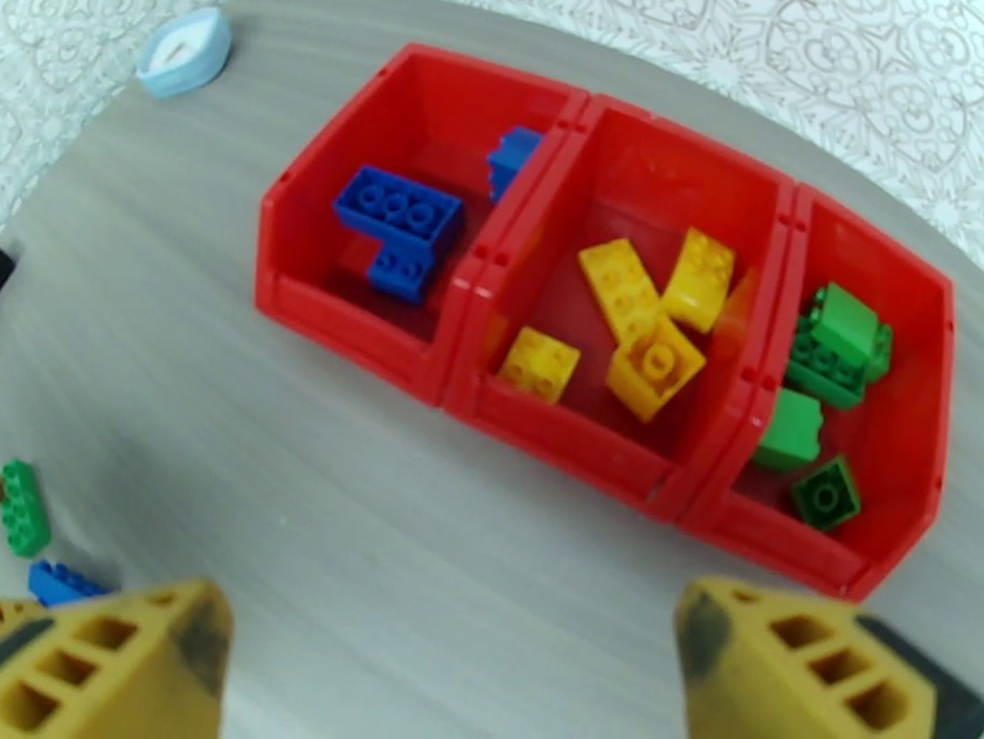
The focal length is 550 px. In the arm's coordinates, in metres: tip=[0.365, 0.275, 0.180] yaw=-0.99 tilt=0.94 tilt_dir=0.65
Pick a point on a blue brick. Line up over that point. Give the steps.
Blue brick: pixel (415, 217)
Spot straight below the gripper: (503, 602)
Offset right in the image ≈ -0.036 m
Offset up in the image ≈ 0.189 m
Image right, in the arm's axes = (cos(yaw), sin(yaw)) = (cos(-0.99), sin(-0.99)) = (0.549, -0.836)
Image up, in the arm's axes = (-sin(yaw), cos(yaw)) = (0.836, 0.549)
Move = offset right × image right + offset up × image up = -0.036 × (0.549, -0.836) + 0.189 × (0.836, 0.549) = (0.138, 0.134) m
New position = tip + move = (0.365, 0.275) + (0.138, 0.134) = (0.503, 0.409) m
Length of the move = √(0.138² + 0.134²) = 0.192 m
Lined up before moving (within 0.02 m)? 0.192 ≥ 0.02, so no
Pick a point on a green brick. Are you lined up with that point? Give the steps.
Green brick: pixel (790, 446)
Spot straight below the gripper: (503, 602)
Offset right in the image ≈ 0.144 m
Offset up in the image ≈ 0.057 m
Image right, in the arm's axes = (cos(yaw), sin(yaw)) = (cos(-0.99), sin(-0.99)) = (0.549, -0.836)
Image up, in the arm's axes = (-sin(yaw), cos(yaw)) = (0.836, 0.549)
Move = offset right × image right + offset up × image up = 0.144 × (0.549, -0.836) + 0.057 × (0.836, 0.549) = (0.127, -0.089) m
New position = tip + move = (0.365, 0.275) + (0.127, -0.089) = (0.492, 0.186) m
Length of the move = √(0.127² + (-0.089)²) = 0.155 m
Lined up (within 0.02 m)? 0.155 ≥ 0.02, so no
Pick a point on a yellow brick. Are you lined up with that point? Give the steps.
Yellow brick: pixel (697, 292)
Spot straight below the gripper: (503, 602)
Offset right in the image ≈ 0.110 m
Offset up in the image ≈ 0.146 m
Image right, in the arm's axes = (cos(yaw), sin(yaw)) = (cos(-0.99), sin(-0.99)) = (0.549, -0.836)
Image up, in the arm's axes = (-sin(yaw), cos(yaw)) = (0.836, 0.549)
Move = offset right × image right + offset up × image up = 0.110 × (0.549, -0.836) + 0.146 × (0.836, 0.549) = (0.182, -0.012) m
New position = tip + move = (0.365, 0.275) + (0.182, -0.012) = (0.547, 0.263) m
Length of the move = √(0.182² + (-0.012)²) = 0.182 m
Lined up (within 0.02 m)? 0.182 ≥ 0.02, so no
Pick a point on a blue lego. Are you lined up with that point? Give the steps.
Blue lego: pixel (53, 583)
Spot straight below the gripper: (503, 602)
Offset right in the image ≈ -0.260 m
Offset up in the image ≈ -0.021 m (measured parallel to the ground, though from here the point appears above the landing spot)
Image right, in the arm's axes = (cos(yaw), sin(yaw)) = (cos(-0.99), sin(-0.99)) = (0.549, -0.836)
Image up, in the arm's axes = (-sin(yaw), cos(yaw)) = (0.836, 0.549)
Move = offset right × image right + offset up × image up = -0.260 × (0.549, -0.836) + (-0.021) × (0.836, 0.549) = (-0.160, 0.206) m
New position = tip + move = (0.365, 0.275) + (-0.160, 0.206) = (0.205, 0.481) m
Length of the move = √((-0.160)² + 0.206²) = 0.261 m
Lined up (within 0.02 m)? 0.261 ≥ 0.02, so no
